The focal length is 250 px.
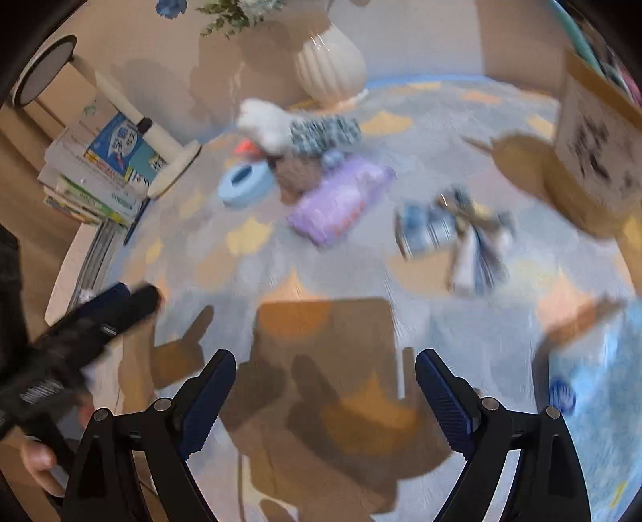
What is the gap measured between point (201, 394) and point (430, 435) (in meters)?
0.116

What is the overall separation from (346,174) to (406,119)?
0.117m

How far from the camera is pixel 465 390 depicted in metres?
0.073

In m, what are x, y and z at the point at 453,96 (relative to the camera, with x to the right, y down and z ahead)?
(0.156, -0.225, 0.202)

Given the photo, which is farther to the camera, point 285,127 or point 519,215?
point 285,127

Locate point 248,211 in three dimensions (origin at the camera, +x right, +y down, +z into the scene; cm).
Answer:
(-7.5, -7.2, 23.4)

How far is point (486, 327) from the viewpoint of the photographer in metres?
0.118

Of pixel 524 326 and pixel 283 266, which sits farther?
pixel 283 266

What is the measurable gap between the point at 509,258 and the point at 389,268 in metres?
0.083

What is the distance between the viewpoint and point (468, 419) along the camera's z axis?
6.0cm

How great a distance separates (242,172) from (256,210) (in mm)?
56

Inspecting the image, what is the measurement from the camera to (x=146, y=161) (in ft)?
1.328

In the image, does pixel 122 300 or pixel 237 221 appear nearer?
pixel 122 300

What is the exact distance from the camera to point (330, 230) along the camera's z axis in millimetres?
171

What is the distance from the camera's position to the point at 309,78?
223mm

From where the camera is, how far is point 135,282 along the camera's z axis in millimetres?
289

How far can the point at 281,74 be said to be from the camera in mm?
292

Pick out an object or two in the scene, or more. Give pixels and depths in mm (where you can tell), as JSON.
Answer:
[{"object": "blue tape ring", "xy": [245, 185]}, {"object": "purple tissue pack", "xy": [341, 199], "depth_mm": 169}, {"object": "dark checked knot", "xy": [325, 131], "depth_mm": 161}, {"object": "white plush", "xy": [265, 125], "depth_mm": 185}, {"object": "blue dotted bag", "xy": [602, 402]}, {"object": "pen box", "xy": [594, 149]}]
